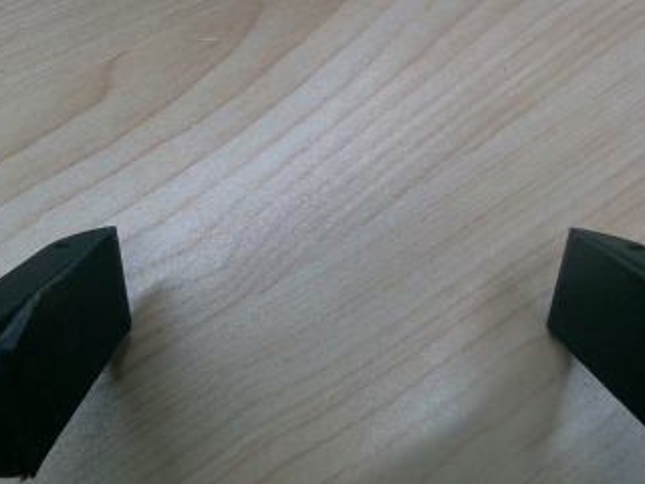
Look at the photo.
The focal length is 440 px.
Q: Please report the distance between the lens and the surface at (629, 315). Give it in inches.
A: roughly 3.2 inches
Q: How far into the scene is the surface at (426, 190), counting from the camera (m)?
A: roughly 0.159 meters
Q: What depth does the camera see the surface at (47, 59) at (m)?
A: roughly 0.175 meters
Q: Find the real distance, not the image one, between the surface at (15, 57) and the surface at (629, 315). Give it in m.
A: roughly 0.225 meters
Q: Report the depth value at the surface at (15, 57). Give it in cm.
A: roughly 17.5 centimeters
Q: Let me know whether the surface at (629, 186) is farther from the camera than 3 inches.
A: yes
